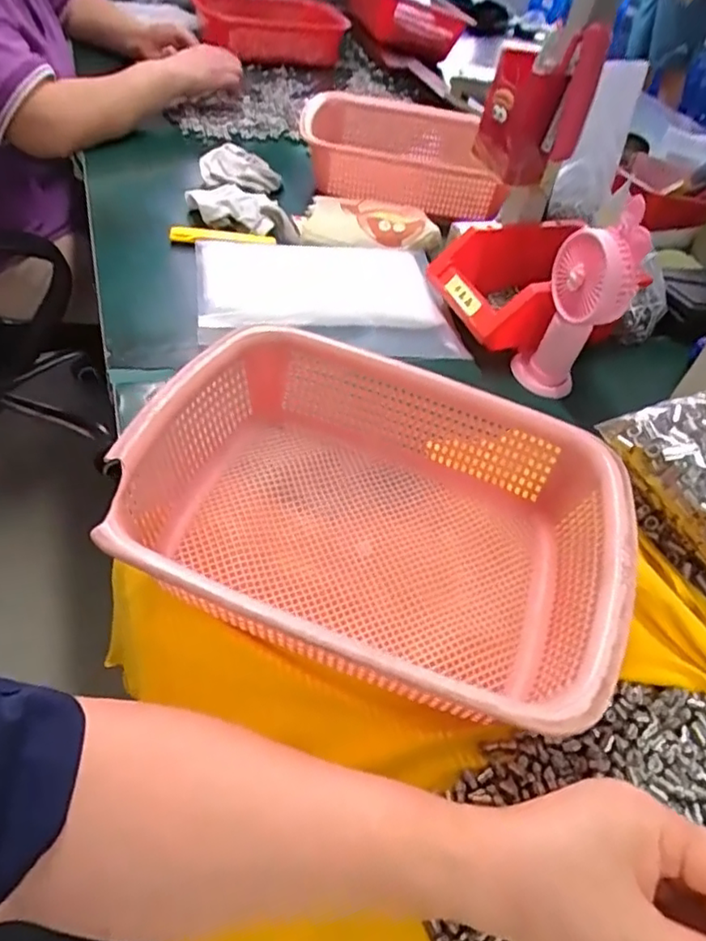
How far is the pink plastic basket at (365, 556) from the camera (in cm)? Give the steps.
Opposite edges: (118, 436), (629, 628)
Real size ≈ 34.9 cm
Apparent size = √((629 − 118)² + (628 − 436)²) = 546 px
Focal length ≈ 600 px
Depth = focal length × real size / apparent size = 600 × 34.9 / 546 = 38.4 cm
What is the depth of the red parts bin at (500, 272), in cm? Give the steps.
Opposite edges: (427, 278), (582, 225)
Real size ≈ 16.7 cm
Apparent size = √((582 − 427)² + (278 − 225)²) = 164 px
Depth = focal length × real size / apparent size = 600 × 16.7 / 164 = 61.1 cm
